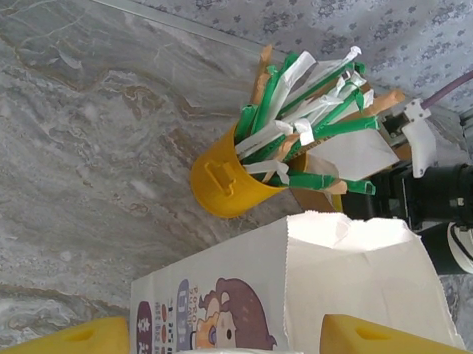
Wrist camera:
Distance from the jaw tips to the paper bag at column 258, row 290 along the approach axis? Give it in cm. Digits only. 8.8
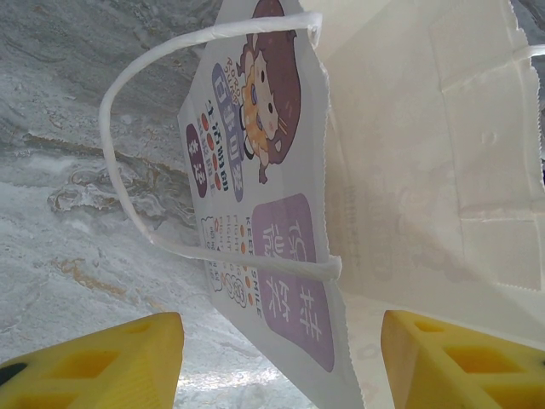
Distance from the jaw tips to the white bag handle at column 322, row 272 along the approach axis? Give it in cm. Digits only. 1.2
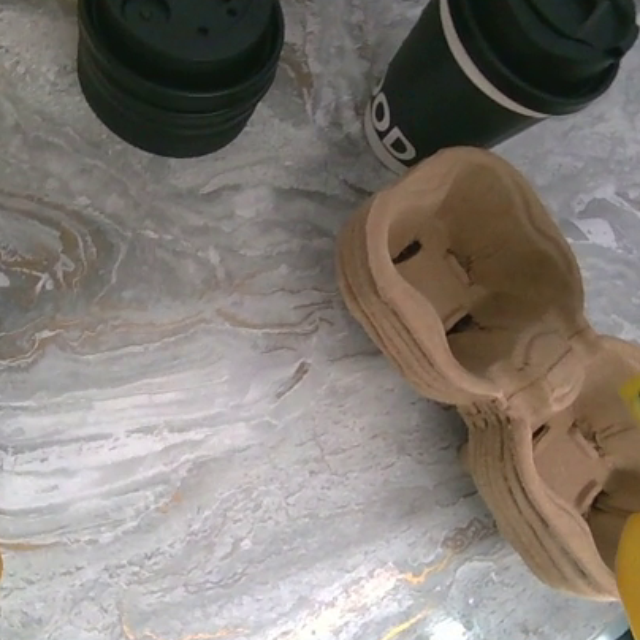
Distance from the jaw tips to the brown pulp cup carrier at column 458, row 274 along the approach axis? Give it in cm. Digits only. 22.9
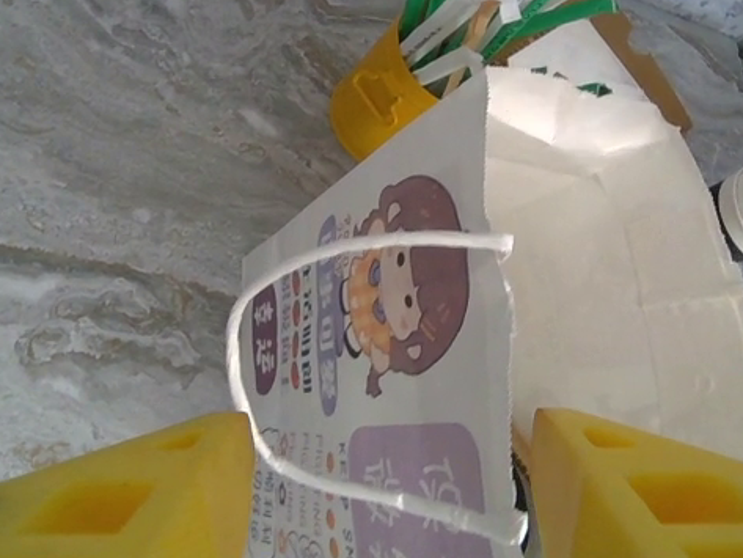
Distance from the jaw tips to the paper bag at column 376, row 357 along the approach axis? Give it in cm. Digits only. 12.6
